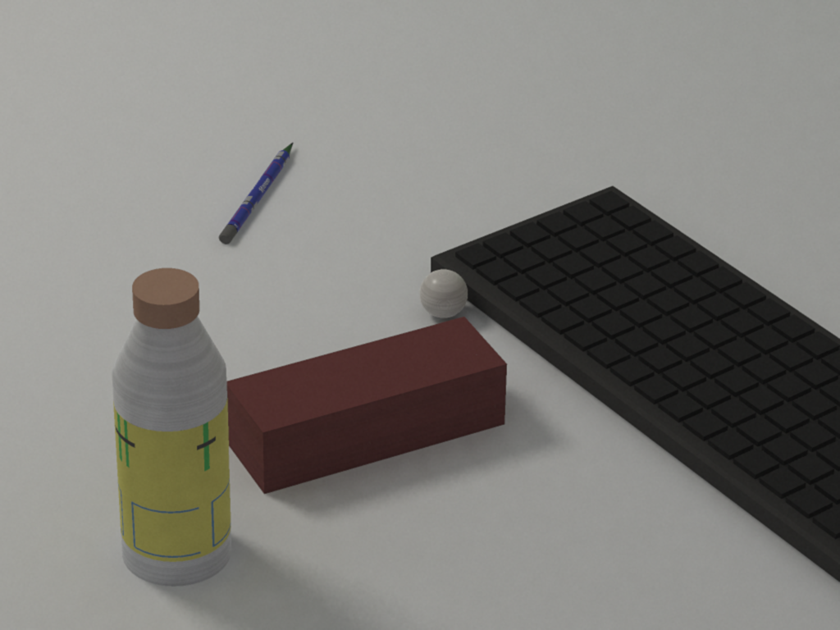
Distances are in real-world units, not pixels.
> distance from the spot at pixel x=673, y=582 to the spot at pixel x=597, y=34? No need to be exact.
2 ft
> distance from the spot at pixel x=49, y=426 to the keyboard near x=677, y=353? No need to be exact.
1 ft
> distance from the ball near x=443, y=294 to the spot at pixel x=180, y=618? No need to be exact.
1 ft
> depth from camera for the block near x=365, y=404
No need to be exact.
4 ft
